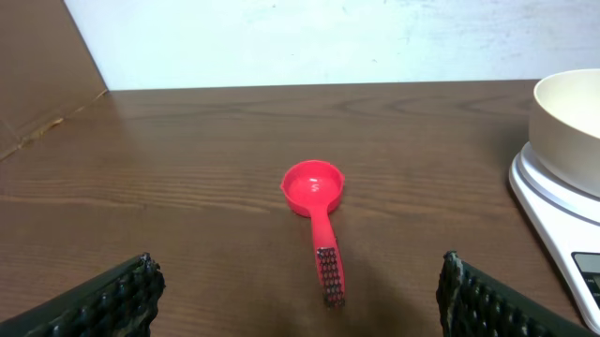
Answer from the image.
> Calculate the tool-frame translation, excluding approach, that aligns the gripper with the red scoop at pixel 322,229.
19 mm right; 100 mm down
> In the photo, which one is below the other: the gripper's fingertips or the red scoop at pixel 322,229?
The gripper's fingertips
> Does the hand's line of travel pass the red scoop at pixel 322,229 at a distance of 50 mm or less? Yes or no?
No
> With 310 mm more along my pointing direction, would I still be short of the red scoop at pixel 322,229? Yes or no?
No
